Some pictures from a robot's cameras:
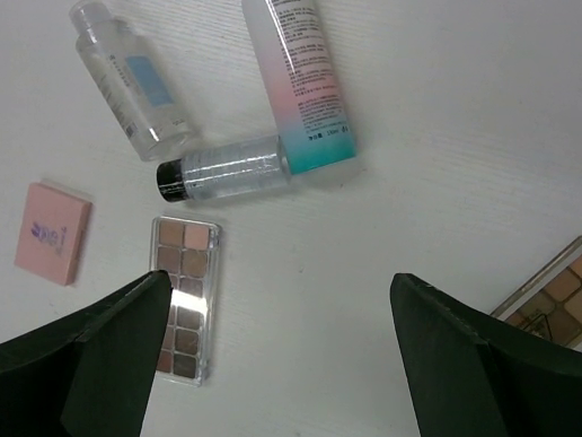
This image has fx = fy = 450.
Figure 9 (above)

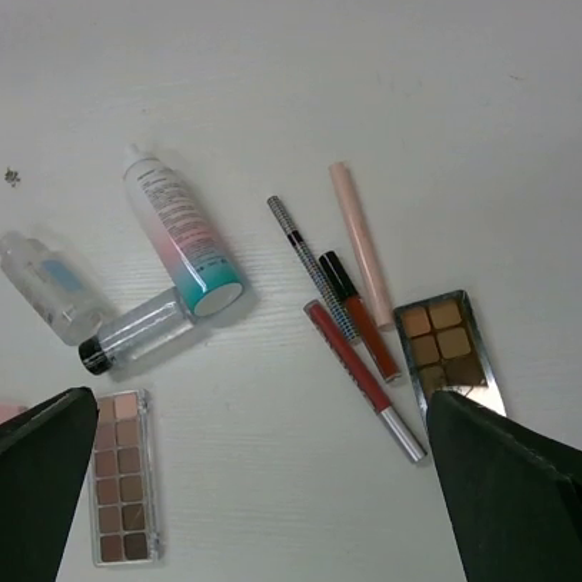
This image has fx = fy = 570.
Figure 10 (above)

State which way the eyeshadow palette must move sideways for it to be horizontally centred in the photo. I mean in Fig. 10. left
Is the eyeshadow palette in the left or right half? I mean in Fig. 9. left
